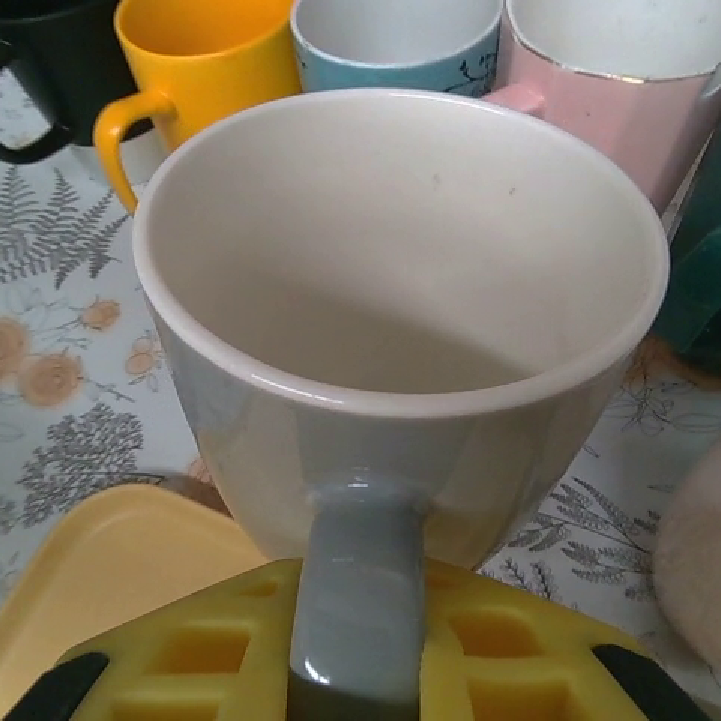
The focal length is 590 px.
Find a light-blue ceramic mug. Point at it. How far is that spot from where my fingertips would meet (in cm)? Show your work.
Where the fingertips would meet: at (346, 583), depth: about 9.3 cm
Light-blue ceramic mug: at (353, 44), depth: about 25.5 cm
Ahead = object depth - fingertip depth = 25.5 - 9.3 = 16.2 cm
Right of the fingertips: about 0.5 cm
Down from the fingertips: about -17.4 cm
Distance = sqrt(ahead^2 + right^2 + down^2) = sqrt(16.2^2 + 0.5^2 + (-17.4)^2) = 23.8 cm
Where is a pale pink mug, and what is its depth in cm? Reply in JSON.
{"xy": [600, 45], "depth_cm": 22.6}
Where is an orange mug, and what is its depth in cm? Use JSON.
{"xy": [212, 59], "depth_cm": 22.6}
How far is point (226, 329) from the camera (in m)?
0.111
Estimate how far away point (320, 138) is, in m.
0.112
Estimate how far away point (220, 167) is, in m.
0.103
